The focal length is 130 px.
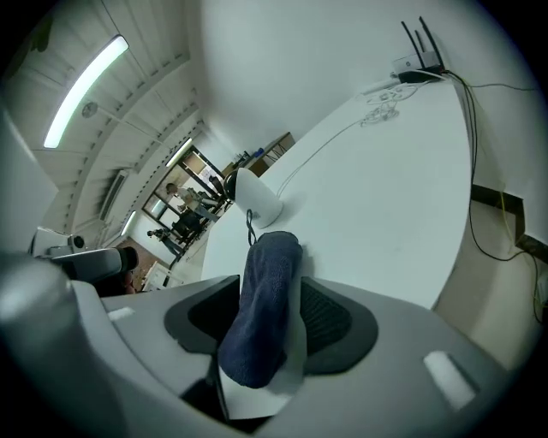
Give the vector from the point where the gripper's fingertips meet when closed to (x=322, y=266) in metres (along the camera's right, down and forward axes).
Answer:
(0.055, -0.003, 0.010)

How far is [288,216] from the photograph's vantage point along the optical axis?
0.217 m

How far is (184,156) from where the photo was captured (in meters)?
3.790

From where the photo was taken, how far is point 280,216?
0.231 metres

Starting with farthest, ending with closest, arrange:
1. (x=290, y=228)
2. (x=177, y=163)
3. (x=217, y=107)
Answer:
(x=177, y=163) → (x=217, y=107) → (x=290, y=228)

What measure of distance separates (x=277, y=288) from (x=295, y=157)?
16.23 inches

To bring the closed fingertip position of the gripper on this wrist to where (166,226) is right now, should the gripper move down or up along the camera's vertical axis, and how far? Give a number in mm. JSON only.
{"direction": "down", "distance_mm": 355}

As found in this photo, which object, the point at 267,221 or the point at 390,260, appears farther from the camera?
the point at 267,221

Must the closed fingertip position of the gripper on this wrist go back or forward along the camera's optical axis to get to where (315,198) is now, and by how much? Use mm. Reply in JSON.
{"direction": "forward", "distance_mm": 91}

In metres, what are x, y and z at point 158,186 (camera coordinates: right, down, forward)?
(-4.017, -1.002, 3.657)

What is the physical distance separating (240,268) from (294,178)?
0.763ft

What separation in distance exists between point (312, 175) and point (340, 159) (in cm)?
6.5

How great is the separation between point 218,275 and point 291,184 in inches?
9.86

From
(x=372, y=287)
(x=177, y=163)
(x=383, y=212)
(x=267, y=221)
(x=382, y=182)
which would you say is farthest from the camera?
(x=177, y=163)

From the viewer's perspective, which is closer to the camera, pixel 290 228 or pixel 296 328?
pixel 296 328

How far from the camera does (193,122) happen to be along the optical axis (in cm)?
313.3

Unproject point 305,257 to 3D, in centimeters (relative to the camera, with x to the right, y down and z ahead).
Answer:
(3.6, 4.7, 13.9)

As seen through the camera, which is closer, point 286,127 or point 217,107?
point 286,127

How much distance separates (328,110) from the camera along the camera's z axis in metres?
0.817

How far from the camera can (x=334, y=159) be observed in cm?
23.8

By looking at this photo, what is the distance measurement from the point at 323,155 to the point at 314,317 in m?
0.319

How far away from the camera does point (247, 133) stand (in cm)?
210.4

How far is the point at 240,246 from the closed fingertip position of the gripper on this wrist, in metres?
0.158

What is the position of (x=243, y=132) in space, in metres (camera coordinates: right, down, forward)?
(-0.548, -1.576, 2.180)

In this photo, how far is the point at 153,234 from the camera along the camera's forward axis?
364.6 cm

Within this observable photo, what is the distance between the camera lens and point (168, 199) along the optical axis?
3.907 m

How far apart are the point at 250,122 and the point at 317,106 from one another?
4.185 ft
